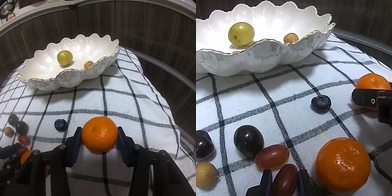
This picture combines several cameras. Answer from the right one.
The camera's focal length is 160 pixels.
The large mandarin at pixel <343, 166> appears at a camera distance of 9.7 cm.
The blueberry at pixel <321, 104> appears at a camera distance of 16.9 cm.
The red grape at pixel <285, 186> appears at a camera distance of 9.8 cm.
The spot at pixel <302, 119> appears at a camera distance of 16.6 cm.
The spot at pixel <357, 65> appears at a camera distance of 25.7 cm.
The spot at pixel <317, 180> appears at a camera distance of 11.5 cm.
